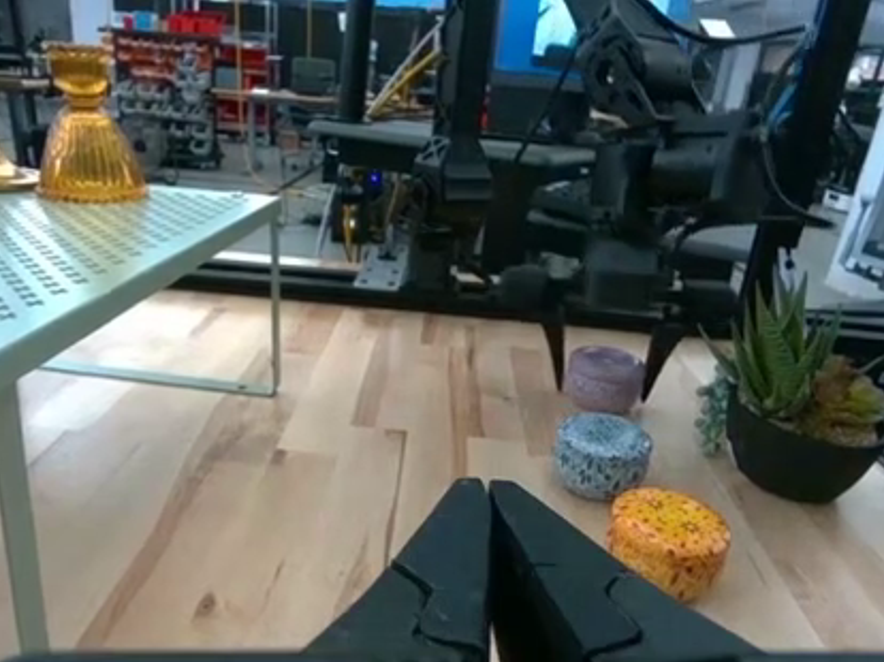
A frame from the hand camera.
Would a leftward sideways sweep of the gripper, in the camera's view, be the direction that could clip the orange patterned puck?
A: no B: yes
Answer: A
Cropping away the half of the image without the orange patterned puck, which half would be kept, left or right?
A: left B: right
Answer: B
